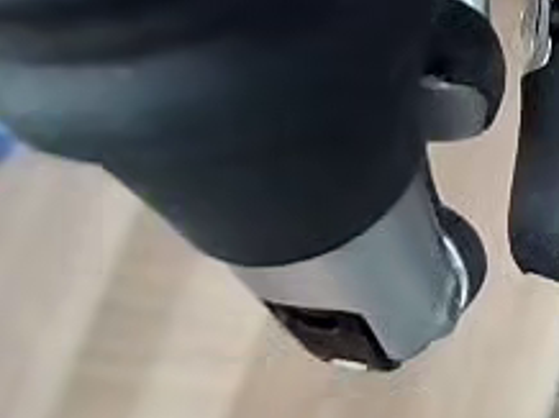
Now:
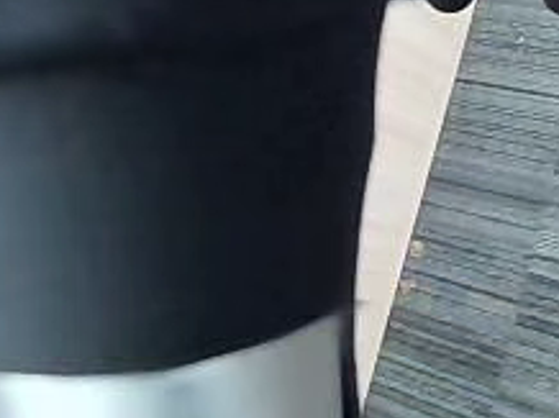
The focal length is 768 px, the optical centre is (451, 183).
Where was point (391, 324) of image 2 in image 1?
out of view
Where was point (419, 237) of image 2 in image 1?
out of view
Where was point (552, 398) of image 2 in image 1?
out of view
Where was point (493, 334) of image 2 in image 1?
out of view
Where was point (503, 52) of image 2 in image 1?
out of view
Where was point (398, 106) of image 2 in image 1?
out of view
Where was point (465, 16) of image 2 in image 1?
out of view
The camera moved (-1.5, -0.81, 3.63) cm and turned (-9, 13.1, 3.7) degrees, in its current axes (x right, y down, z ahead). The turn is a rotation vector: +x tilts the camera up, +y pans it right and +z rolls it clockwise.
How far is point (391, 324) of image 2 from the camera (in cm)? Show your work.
Match in image 1: out of view, so can't triangulate
Depth by eye ≈ 69.9 cm
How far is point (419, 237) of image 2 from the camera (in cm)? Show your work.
Match in image 1: out of view, so can't triangulate
Depth by eye ≈ 70.2 cm
